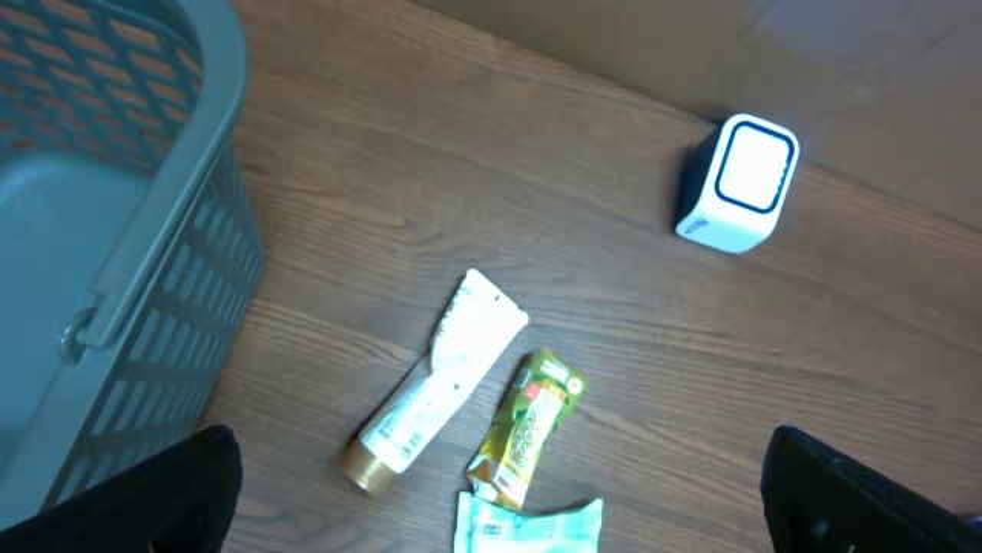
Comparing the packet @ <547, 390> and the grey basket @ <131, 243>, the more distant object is the packet.
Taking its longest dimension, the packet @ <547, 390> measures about 5.3 in.
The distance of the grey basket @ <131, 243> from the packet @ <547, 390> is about 13.1 in.
